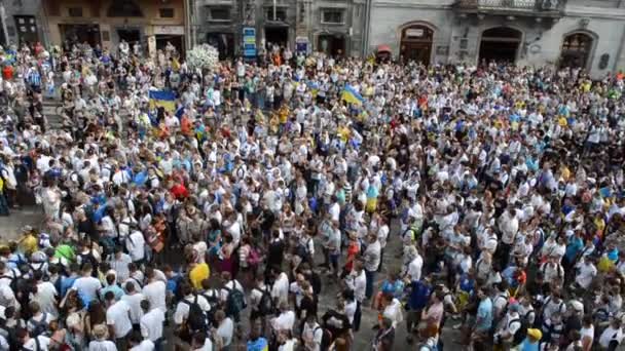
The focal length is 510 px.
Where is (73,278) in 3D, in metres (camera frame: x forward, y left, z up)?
(8.15, 3.79, -1.64)

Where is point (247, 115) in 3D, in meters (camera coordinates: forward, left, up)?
(18.61, 2.36, 2.18)

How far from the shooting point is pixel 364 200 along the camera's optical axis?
11.4 meters

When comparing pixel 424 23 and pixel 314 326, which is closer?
pixel 314 326

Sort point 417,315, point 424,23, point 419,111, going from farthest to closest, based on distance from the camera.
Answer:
point 424,23, point 419,111, point 417,315

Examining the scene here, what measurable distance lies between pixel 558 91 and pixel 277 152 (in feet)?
48.1

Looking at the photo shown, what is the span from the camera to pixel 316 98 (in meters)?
20.3

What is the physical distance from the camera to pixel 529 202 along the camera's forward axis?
11.9 metres

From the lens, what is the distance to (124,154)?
13195 millimetres

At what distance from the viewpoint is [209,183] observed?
11695 mm

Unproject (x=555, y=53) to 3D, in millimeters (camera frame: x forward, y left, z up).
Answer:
(31031, -14683, 7357)

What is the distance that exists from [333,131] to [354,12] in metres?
16.4

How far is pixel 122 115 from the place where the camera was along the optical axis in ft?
58.4

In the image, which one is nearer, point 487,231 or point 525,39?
point 487,231

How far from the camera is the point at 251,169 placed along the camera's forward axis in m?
12.3

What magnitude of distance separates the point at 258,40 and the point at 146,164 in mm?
19456

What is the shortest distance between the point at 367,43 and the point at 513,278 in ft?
76.9

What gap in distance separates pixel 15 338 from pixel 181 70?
16.2m

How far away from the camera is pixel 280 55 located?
27406 millimetres

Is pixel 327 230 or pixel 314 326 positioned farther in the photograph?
pixel 327 230

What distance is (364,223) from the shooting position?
10.8 meters

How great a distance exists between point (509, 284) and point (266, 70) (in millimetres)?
15698

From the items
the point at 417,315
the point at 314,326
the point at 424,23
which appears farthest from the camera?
the point at 424,23
